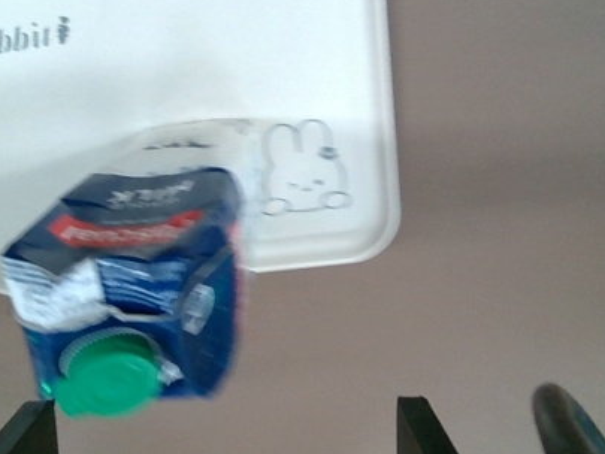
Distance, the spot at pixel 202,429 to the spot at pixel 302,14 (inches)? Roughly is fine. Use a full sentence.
Taking depth into account, the spot at pixel 202,429 and the spot at pixel 302,14 are 13 inches apart.
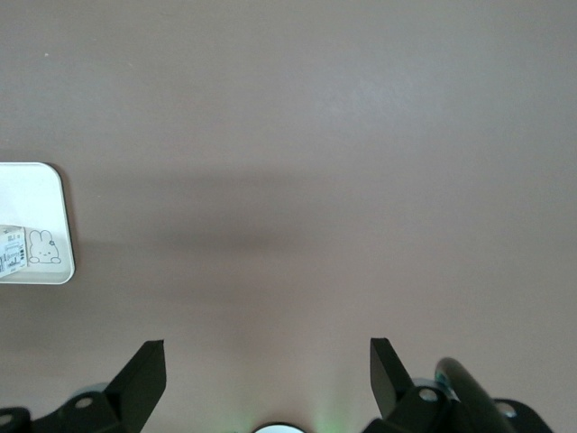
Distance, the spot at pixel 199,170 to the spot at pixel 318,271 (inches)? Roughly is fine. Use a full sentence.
Taking depth into account, the spot at pixel 199,170 and the spot at pixel 318,271 are 10 inches apart.
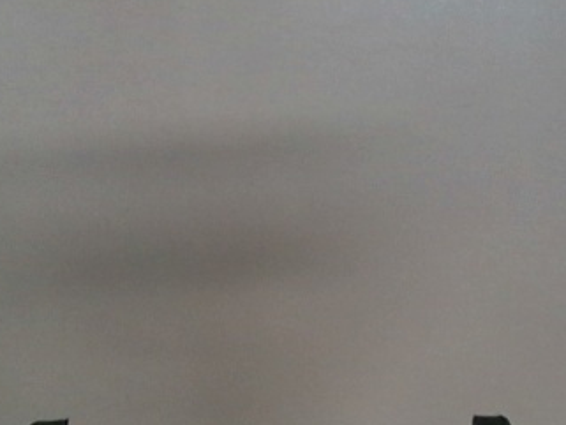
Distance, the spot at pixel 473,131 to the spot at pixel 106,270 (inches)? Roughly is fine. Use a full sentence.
Taking depth into account, the spot at pixel 473,131 and the spot at pixel 106,270 are 14 inches apart.
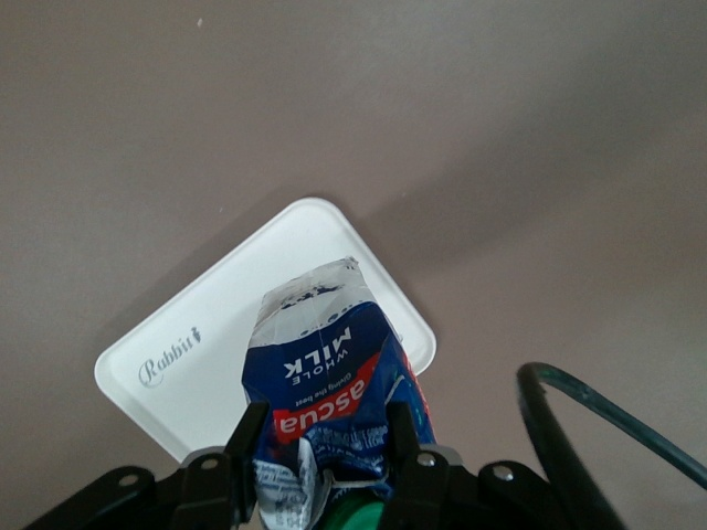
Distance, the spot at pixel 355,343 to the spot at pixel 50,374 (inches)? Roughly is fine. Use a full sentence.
Taking depth into account, the spot at pixel 355,343 and the spot at pixel 50,374 are 16 inches apart.
